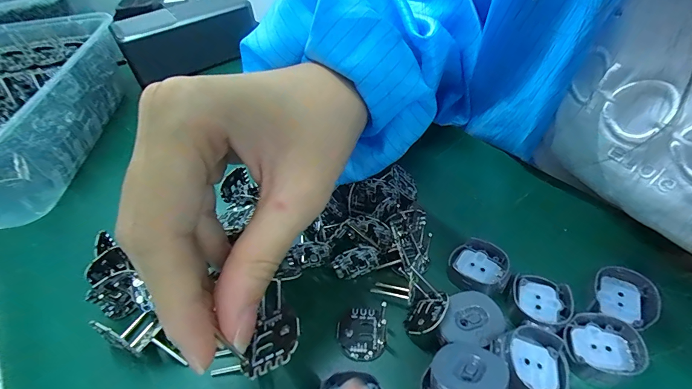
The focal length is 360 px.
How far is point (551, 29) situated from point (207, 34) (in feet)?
1.01

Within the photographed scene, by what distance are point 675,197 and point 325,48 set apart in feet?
0.55

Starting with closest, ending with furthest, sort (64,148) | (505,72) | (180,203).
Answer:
(180,203) < (505,72) < (64,148)

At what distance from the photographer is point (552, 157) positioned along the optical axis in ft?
0.74

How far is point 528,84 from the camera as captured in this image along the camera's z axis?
208mm

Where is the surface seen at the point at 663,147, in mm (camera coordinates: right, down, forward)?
(141, -21, 158)

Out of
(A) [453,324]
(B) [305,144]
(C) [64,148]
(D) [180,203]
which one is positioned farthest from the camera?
(C) [64,148]

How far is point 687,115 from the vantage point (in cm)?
14.6

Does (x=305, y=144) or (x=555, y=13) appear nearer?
(x=305, y=144)

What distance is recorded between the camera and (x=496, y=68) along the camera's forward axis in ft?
0.74

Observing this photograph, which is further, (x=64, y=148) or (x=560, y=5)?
(x=64, y=148)

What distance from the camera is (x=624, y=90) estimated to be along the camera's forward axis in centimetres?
16.1

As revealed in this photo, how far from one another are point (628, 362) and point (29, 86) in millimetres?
399

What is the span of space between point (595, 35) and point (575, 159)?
0.07 metres

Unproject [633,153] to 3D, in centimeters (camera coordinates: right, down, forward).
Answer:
(13.7, -2.0, 17.0)

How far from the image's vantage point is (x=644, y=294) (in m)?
0.16

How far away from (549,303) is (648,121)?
0.305 ft

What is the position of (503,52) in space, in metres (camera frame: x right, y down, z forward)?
(0.094, -0.084, 0.212)

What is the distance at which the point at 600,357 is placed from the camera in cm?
14.7

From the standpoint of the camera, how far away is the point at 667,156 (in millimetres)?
158

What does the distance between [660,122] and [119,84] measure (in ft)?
1.30

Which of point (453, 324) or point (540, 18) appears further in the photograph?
point (540, 18)

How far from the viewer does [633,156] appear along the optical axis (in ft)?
0.56
